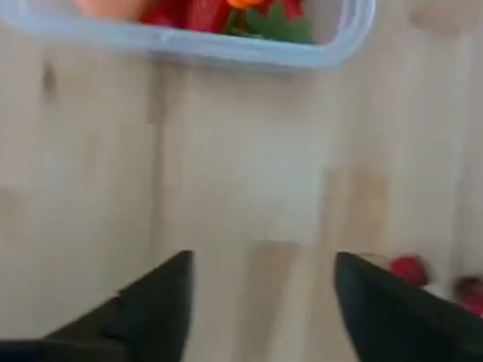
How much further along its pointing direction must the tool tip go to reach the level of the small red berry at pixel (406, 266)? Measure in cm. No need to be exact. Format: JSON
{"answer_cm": 11}

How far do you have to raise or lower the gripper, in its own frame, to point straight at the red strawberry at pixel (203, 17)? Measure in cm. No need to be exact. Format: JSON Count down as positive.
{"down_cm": -8}

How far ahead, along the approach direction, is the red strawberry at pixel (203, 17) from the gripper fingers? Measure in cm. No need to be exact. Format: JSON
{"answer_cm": 13}

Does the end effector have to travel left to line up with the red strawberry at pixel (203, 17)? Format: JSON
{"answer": true}

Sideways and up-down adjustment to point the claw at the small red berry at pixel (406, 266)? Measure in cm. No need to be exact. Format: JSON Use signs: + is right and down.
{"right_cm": 10, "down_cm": 6}

